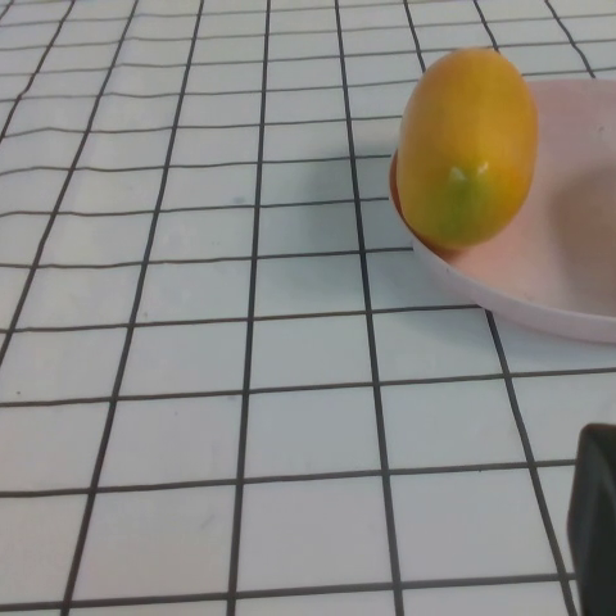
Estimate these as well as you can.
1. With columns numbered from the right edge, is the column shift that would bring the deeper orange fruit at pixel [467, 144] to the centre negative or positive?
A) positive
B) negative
A) positive
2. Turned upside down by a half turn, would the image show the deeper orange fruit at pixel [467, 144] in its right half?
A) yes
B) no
B) no
